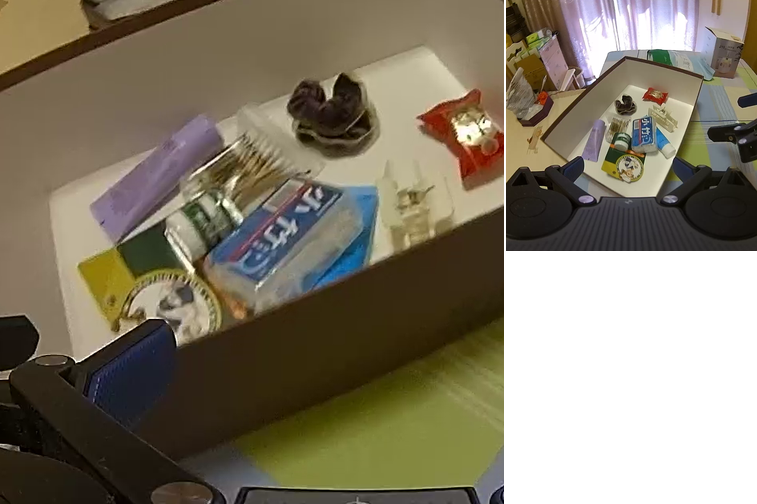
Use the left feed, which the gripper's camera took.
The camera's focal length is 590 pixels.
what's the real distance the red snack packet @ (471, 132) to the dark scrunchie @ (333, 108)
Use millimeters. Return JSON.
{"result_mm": 98}
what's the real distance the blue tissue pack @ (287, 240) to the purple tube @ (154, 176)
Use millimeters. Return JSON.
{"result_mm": 140}
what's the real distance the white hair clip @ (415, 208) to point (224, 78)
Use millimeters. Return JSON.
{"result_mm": 188}
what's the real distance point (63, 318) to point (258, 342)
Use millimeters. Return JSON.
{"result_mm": 197}
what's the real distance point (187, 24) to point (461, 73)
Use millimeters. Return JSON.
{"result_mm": 211}
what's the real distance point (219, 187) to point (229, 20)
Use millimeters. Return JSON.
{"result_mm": 119}
